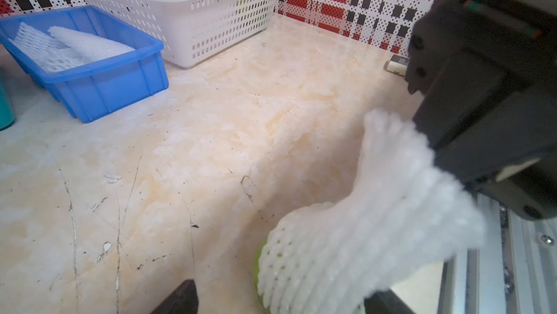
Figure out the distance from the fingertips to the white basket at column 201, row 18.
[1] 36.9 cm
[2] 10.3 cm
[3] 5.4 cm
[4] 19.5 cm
1
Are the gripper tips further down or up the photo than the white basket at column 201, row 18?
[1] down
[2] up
1
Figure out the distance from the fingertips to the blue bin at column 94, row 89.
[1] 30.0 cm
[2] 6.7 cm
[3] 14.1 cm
1
